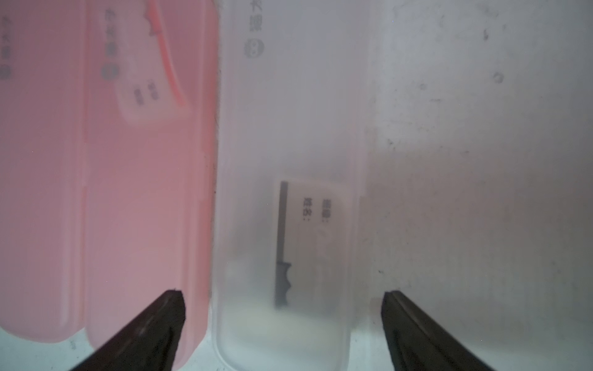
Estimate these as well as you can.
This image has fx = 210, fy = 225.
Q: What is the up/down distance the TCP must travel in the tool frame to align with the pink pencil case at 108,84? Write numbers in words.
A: up: eighty-two millimetres
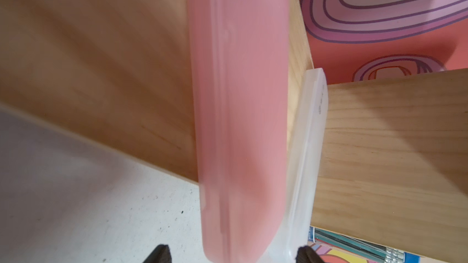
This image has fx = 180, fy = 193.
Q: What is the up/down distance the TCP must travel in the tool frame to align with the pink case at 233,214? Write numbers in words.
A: up: twenty-four millimetres
